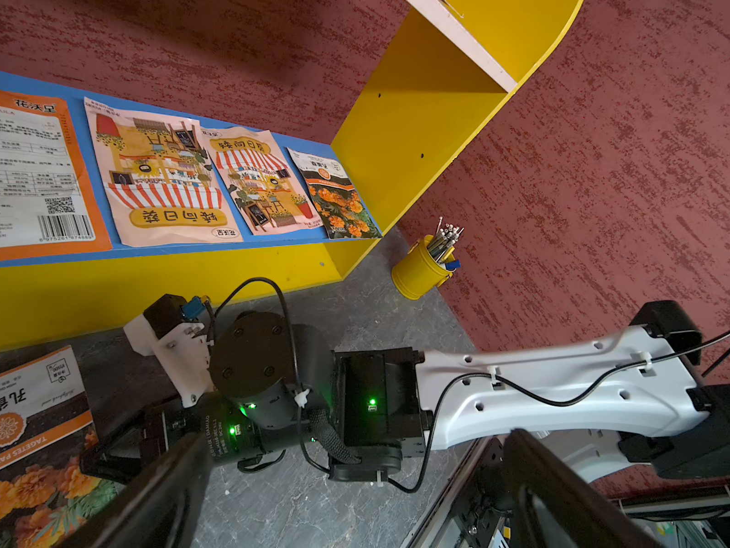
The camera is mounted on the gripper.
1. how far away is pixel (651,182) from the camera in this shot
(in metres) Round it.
Around 0.58m.
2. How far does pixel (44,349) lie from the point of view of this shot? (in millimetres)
Its depth is about 300mm.
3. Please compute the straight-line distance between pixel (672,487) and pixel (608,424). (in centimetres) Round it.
Looks like 69cm.
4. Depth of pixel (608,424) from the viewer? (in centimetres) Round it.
Close to 21cm.
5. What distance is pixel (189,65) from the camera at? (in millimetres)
That's 486mm.
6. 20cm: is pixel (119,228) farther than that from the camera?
yes
